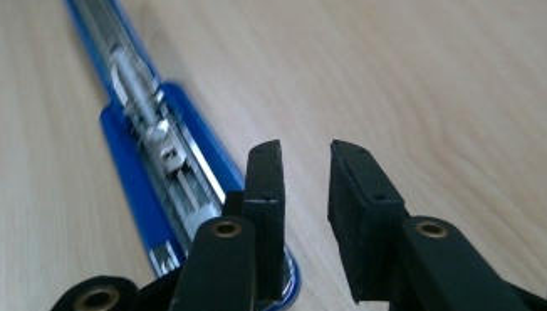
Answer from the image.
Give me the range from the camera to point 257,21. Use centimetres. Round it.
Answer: roughly 24 centimetres
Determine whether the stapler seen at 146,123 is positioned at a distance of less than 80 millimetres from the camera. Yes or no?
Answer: no
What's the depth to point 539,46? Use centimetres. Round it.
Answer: roughly 25 centimetres
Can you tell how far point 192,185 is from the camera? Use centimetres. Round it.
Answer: roughly 16 centimetres
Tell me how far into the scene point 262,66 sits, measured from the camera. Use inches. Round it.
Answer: roughly 9 inches
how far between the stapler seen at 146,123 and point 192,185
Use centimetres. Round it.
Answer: roughly 4 centimetres
